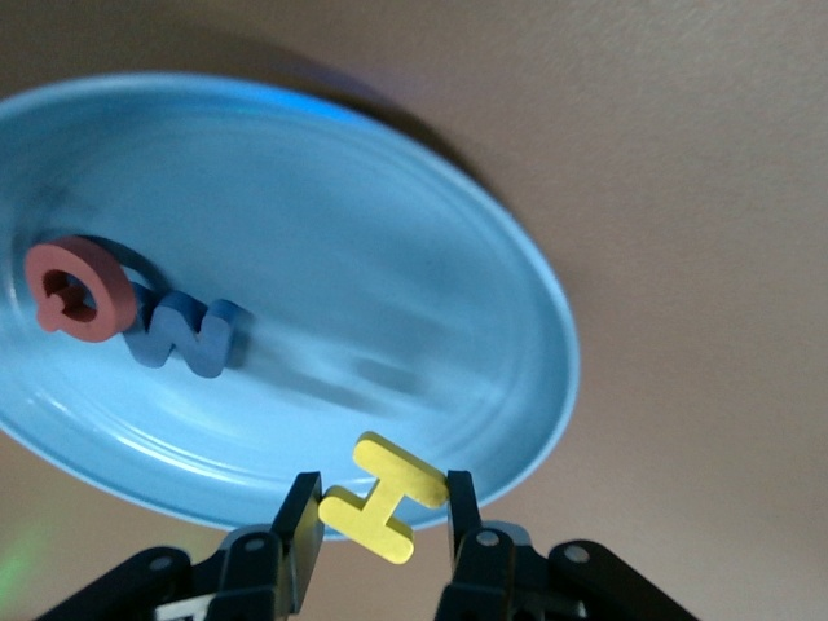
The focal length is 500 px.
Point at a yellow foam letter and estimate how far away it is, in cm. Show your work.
Location: (366, 520)
Edges: (358, 543), (411, 454)
Span in pixels = sqrt((411 - 358)^2 + (543 - 454)^2) = 104 px
Real span ≈ 3.1 cm
Distance = focal length * real span / span in pixels = 500 * 3.1 / 104 = 14.9 cm
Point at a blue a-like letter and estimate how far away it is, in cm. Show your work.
Location: (190, 326)
Edges: (134, 323), (231, 342)
Span in pixels = sqrt((231 - 134)^2 + (342 - 323)^2) = 99 px
Real span ≈ 3.1 cm
Distance = focal length * real span / span in pixels = 500 * 3.1 / 99 = 15.7 cm
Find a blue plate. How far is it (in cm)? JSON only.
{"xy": [409, 320], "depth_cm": 16.3}
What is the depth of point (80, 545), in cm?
29.3
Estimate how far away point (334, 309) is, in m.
0.161
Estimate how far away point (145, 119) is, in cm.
11.6
